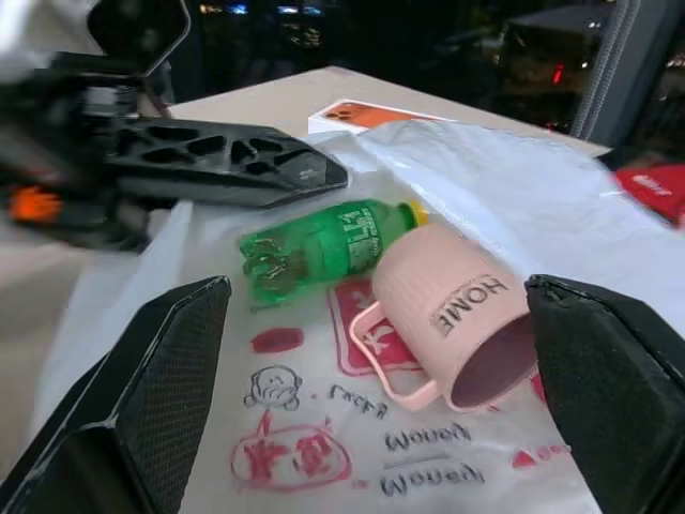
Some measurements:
(1) How far is the point at (229,175) located from the pink mug seen at (455,311)? Give it in centimeters. A rough figure will do.
Solution: 11
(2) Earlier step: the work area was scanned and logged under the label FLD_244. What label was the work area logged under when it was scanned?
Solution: FLD_244
(3) What is the direct line distance between the point at (162,444) and the point at (671,180)? Give it in centimeters. A rough figure will do.
Solution: 54
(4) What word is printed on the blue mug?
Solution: The mug is pink, and it says HOME
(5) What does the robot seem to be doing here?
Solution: It seems to be reaching to pick up the mug lying on its side.
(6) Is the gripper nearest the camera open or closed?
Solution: Open
(7) What depth would a depth sensor at the camera report for the pink mug seen at (455,311)? Give it in centimeters. A rough figure will do.
Solution: 18
(8) In terms of distance from the camera, does the point at (290,394) exceed the point at (182,422)?
Solution: yes
